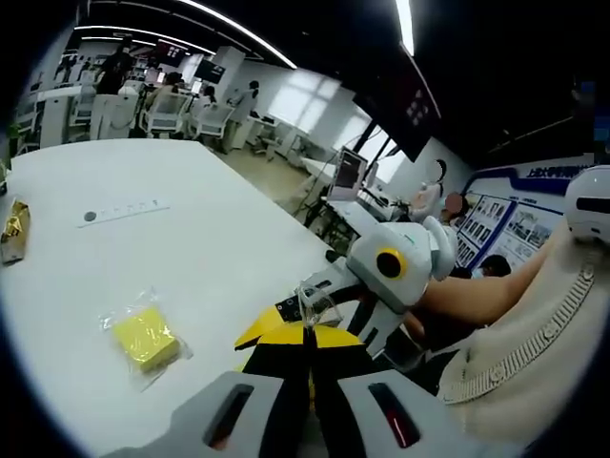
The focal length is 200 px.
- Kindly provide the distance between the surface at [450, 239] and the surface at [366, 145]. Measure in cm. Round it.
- ~486cm
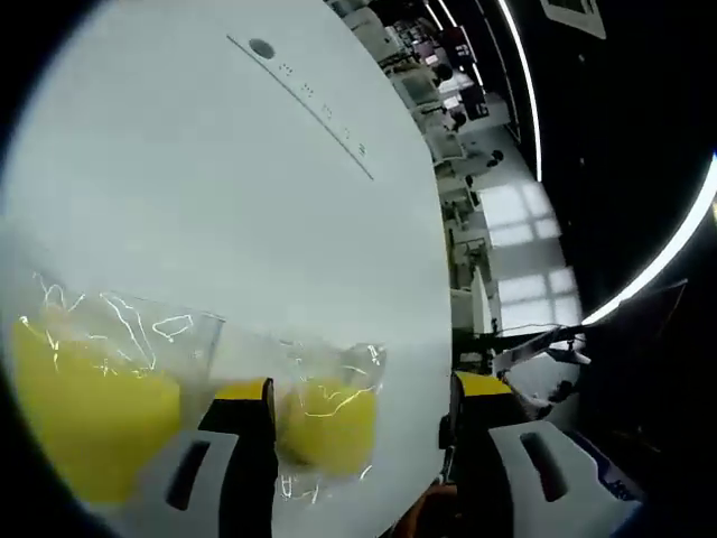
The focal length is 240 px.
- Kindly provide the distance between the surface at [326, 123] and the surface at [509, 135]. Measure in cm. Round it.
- ~679cm
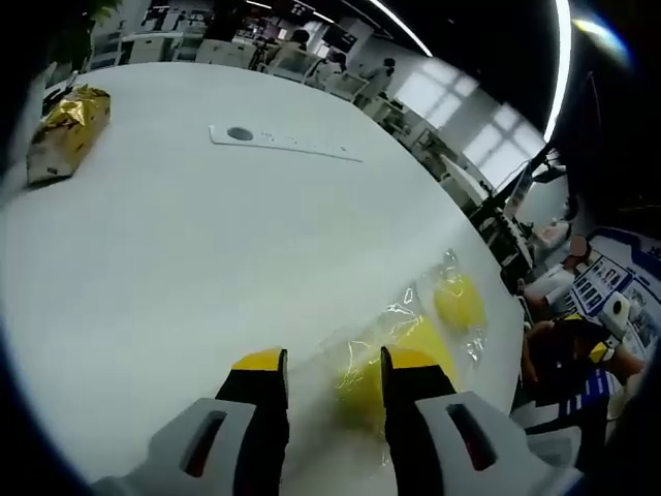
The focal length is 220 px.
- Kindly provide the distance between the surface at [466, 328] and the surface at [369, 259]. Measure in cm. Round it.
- ~16cm
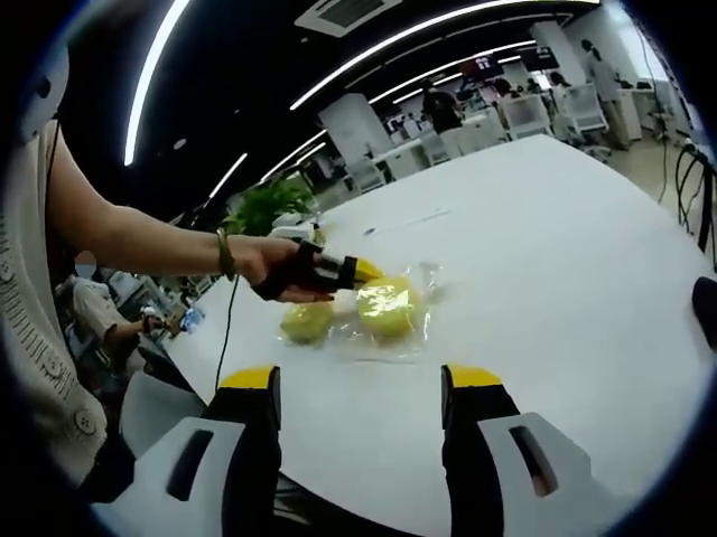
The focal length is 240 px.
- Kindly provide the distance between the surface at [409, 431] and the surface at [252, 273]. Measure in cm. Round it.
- ~26cm
